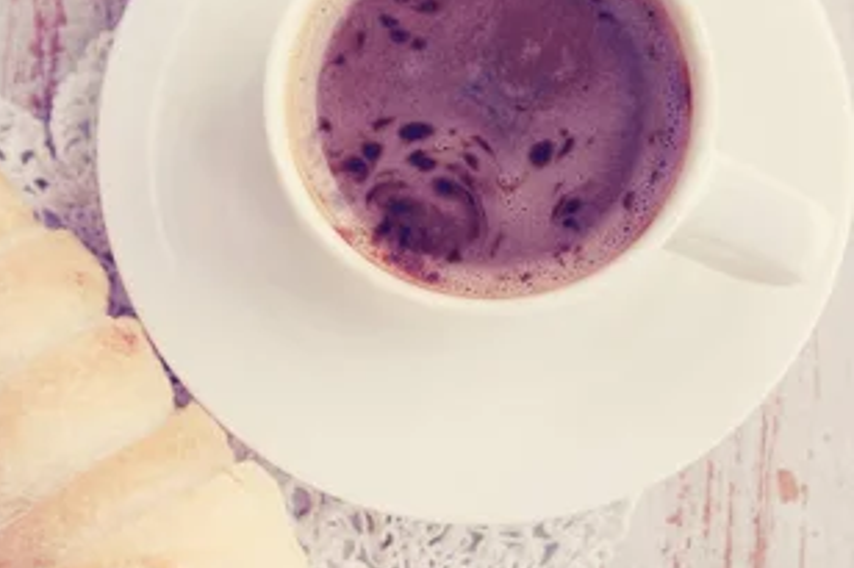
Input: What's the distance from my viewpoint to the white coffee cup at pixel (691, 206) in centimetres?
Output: It's roughly 45.5 centimeters from the lens.
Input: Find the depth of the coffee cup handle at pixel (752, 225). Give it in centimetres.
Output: About 45.3 centimeters.
